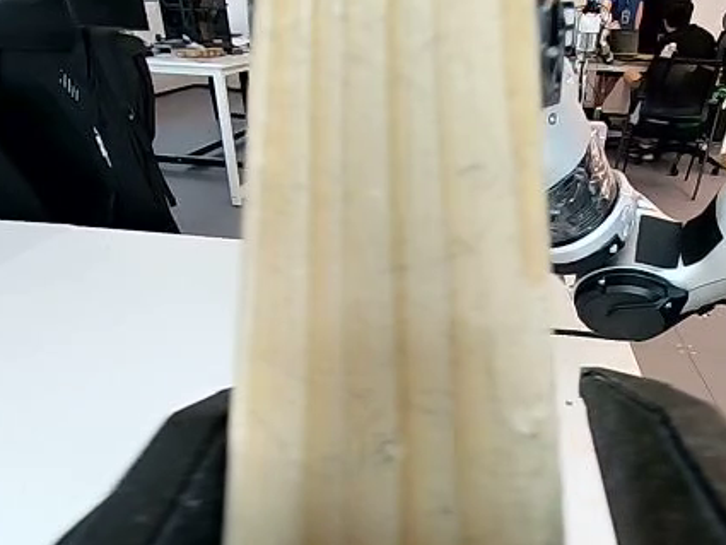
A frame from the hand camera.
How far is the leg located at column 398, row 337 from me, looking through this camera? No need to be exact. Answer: 3 in
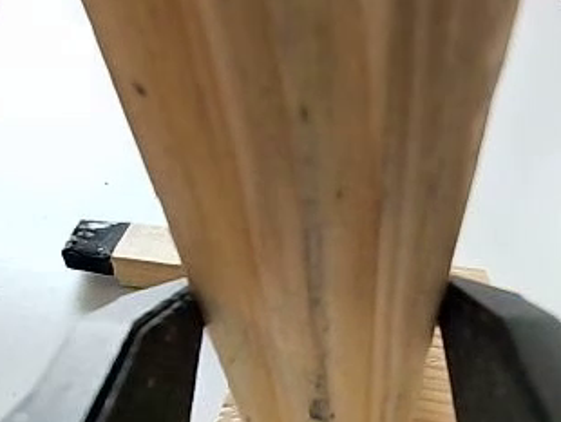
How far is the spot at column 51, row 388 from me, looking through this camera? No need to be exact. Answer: 3 in
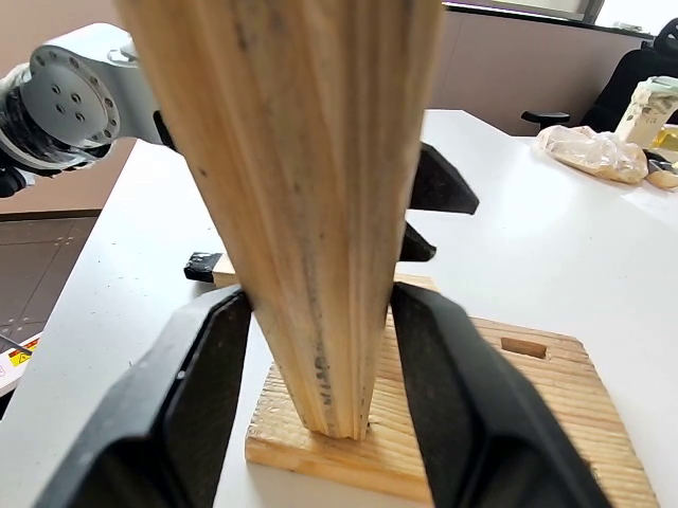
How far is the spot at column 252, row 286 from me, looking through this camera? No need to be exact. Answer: 3 in
